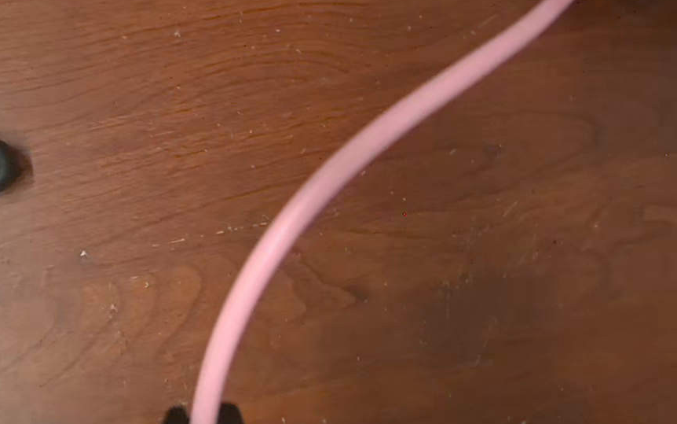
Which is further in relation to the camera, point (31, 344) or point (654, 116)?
point (654, 116)

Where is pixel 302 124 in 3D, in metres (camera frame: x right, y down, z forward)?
(-0.019, -0.039, 0.252)

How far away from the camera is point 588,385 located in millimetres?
298

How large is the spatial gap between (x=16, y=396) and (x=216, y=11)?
0.182 metres

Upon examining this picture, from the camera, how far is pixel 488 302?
28.2 cm

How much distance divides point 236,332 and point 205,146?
0.520 ft

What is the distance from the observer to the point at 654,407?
310mm

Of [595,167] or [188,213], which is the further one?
[595,167]

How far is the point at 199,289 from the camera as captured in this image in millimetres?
233

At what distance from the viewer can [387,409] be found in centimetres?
26.2

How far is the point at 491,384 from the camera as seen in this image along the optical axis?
28.1 centimetres

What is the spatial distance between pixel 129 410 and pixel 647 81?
29.9 cm

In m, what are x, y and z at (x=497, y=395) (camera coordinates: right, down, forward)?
(0.067, 0.076, 0.282)

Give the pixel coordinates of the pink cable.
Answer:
(293, 230)

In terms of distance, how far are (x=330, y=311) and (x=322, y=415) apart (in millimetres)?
41

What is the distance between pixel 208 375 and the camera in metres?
0.087

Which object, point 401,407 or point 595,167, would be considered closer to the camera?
point 401,407

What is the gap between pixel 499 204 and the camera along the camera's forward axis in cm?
28.6
